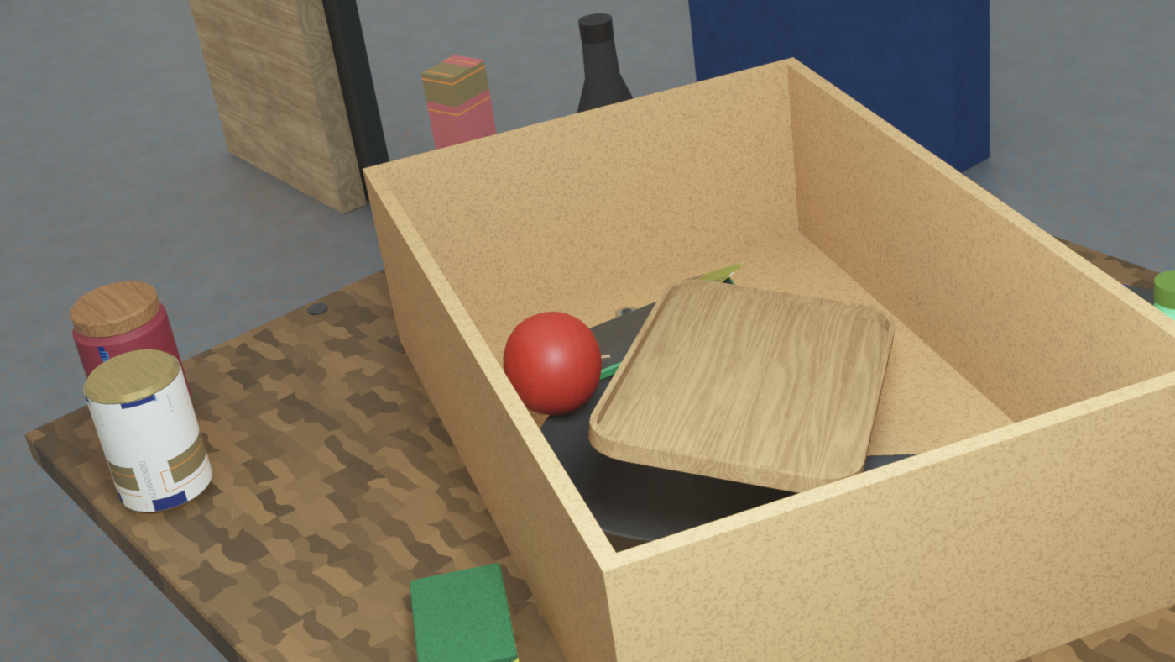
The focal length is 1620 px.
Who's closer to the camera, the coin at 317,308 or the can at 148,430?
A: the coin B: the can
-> B
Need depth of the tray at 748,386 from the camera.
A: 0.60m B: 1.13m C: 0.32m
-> B
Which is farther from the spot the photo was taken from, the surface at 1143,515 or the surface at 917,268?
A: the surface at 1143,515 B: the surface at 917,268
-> B
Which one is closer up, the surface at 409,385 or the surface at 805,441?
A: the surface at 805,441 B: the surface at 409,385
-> A
